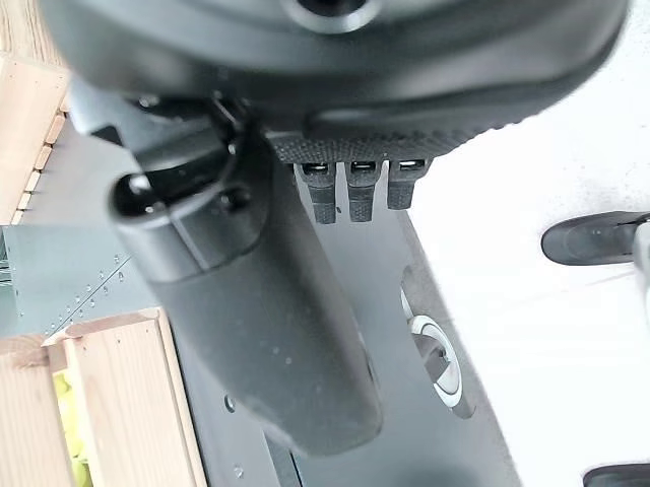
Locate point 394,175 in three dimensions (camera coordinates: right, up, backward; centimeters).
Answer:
(3.2, 3.5, -13.3)

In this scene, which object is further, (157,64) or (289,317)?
(289,317)

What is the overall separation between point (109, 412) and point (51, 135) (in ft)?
1.223

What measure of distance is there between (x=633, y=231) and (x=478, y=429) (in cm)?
36.8

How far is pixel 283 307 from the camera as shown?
0.224 feet

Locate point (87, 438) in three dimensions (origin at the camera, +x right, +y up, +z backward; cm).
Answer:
(-15.8, -12.5, -20.9)

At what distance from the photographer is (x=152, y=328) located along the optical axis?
262 mm

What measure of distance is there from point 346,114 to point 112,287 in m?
0.368

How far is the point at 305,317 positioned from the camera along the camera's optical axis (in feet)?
0.236

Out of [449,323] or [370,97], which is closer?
[370,97]

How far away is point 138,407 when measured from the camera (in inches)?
9.25

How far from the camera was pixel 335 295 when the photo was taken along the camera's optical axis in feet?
0.266

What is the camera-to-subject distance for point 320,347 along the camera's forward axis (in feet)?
0.253

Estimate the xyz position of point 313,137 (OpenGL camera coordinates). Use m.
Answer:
(-0.002, 0.026, -0.067)

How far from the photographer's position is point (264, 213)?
6.1cm

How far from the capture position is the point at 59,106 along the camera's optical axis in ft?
1.182

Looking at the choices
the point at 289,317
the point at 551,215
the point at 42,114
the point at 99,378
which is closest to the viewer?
the point at 289,317

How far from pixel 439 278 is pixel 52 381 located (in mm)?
524

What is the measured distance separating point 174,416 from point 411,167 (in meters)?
0.261

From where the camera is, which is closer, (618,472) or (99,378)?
(99,378)

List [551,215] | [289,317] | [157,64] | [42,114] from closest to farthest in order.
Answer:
[157,64], [289,317], [42,114], [551,215]

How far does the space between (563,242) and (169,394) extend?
53.5 centimetres

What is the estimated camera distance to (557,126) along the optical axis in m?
0.446
